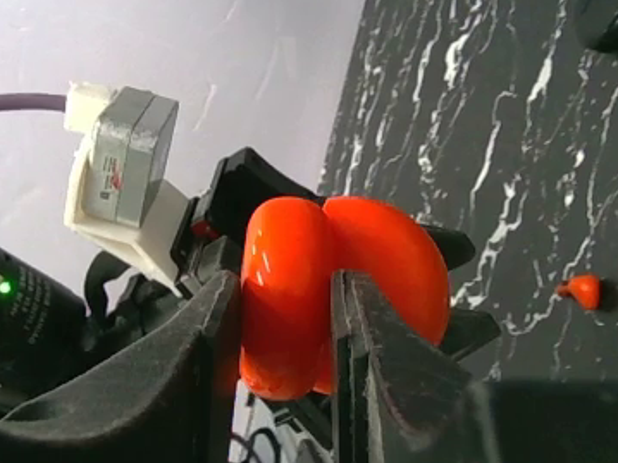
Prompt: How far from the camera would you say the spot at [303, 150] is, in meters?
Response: Looks like 0.799 meters.

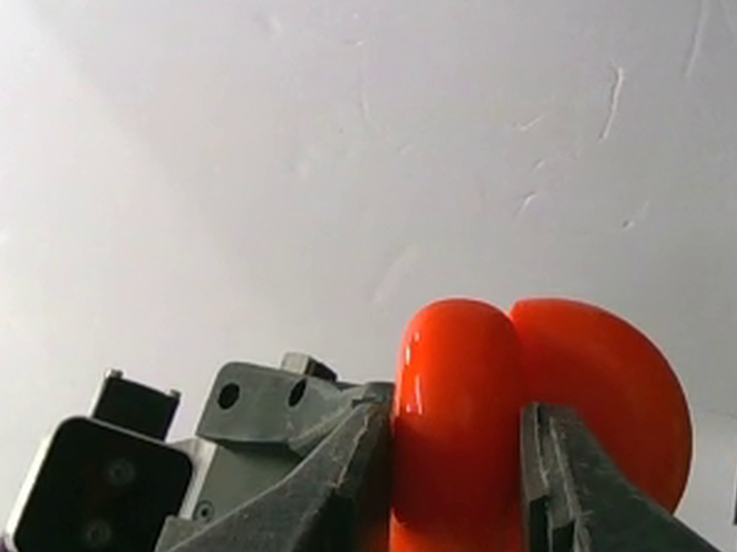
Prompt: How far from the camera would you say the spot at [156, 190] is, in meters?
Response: Looks like 0.836 meters.

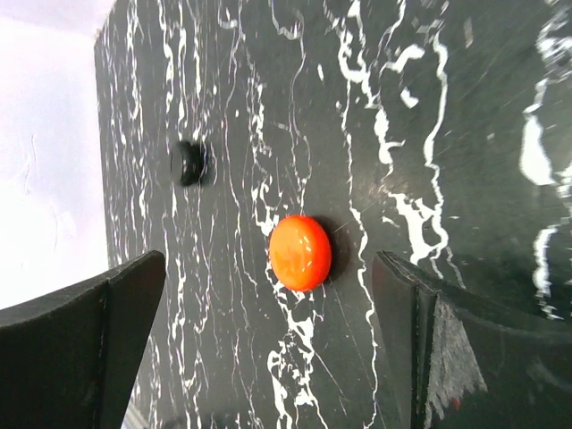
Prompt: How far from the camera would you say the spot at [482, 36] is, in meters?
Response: Looks like 0.147 meters.

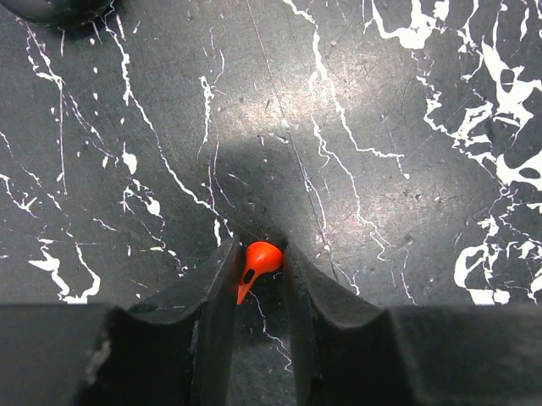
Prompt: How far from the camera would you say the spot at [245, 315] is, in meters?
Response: Looks like 0.157 meters.

